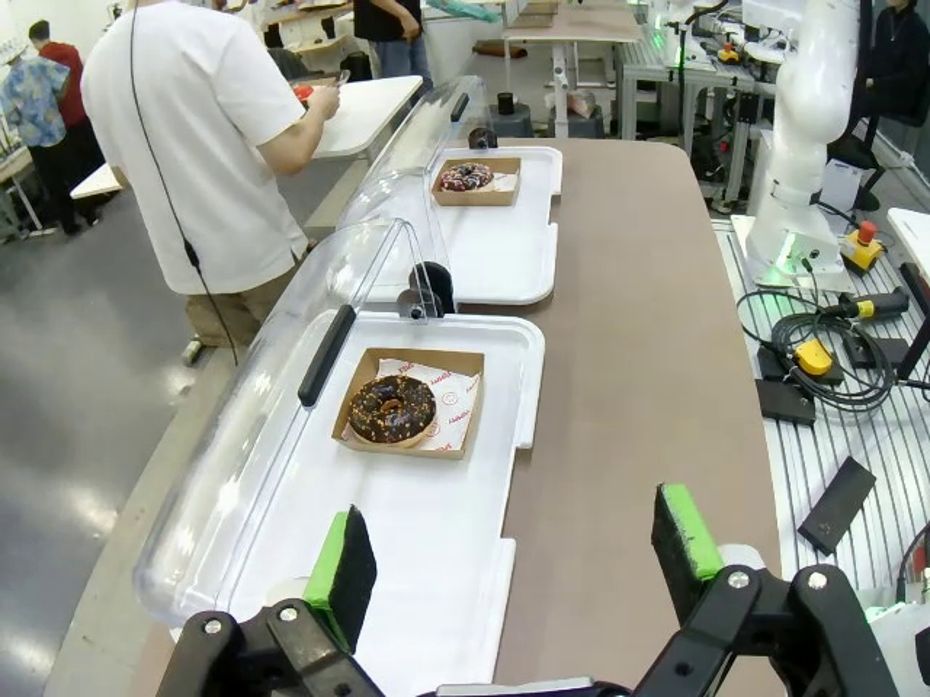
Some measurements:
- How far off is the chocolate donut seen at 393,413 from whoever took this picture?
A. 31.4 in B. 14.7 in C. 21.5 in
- C
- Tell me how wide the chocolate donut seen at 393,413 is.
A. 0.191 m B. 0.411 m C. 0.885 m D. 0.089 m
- D
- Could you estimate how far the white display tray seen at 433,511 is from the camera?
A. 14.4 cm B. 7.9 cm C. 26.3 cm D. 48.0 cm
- D
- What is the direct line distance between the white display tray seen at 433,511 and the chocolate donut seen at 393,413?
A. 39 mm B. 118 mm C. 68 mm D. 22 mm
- B
